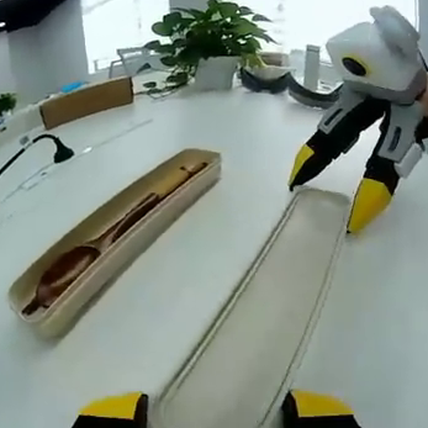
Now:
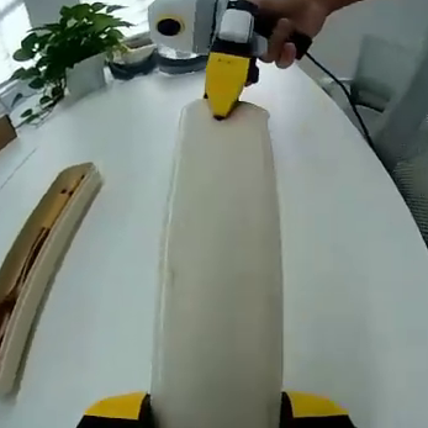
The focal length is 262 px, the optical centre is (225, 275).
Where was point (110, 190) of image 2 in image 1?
[223, 189]
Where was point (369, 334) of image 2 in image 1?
[425, 407]
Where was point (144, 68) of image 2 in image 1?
[273, 87]
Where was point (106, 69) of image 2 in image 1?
[236, 74]
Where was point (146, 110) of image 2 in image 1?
[270, 127]
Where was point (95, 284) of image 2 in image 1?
[193, 268]
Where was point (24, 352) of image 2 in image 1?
[88, 301]
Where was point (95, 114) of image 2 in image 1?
[218, 112]
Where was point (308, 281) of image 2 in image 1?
[392, 342]
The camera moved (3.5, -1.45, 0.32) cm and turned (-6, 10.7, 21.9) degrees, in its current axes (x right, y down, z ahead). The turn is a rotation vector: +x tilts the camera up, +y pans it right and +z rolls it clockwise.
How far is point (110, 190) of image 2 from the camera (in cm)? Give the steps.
In image 1: (223, 189)
Lens distortion: too large to triangulate
Depth by eye ≈ 23.8 cm
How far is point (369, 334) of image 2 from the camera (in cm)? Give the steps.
In image 1: (425, 407)
Lens distortion: too large to triangulate
Depth by eye ≈ 13.6 cm
